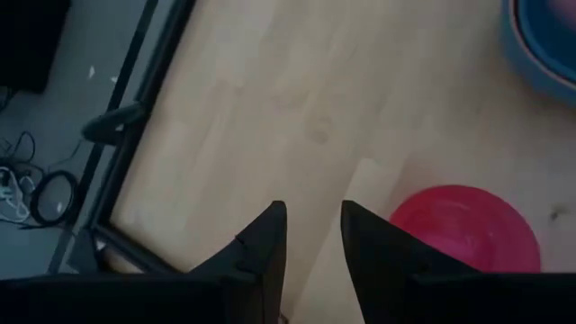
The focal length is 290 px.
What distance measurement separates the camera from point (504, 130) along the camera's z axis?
0.277 m

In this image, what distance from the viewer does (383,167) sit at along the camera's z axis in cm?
31.0

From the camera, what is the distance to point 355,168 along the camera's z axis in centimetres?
32.0

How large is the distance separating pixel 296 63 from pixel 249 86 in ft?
0.216

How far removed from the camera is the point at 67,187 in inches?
58.04

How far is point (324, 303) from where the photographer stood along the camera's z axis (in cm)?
31.8

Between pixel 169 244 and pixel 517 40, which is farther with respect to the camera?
pixel 169 244

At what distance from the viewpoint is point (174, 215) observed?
390 mm

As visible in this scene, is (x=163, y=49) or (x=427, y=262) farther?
(x=163, y=49)

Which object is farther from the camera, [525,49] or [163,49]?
[163,49]

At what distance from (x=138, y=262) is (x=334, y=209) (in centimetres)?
27.2

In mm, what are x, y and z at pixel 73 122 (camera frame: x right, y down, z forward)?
(-1129, -218, 1501)

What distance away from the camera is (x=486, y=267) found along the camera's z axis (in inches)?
10.70

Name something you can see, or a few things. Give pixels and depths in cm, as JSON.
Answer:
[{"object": "red bowl", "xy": [463, 229], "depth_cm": 28.1}]

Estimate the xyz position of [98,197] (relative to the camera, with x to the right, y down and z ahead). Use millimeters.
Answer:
(-271, 46, 409)

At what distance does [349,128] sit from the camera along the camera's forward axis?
1.068 ft

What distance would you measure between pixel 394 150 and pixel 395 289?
0.261m

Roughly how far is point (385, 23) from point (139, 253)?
419 mm
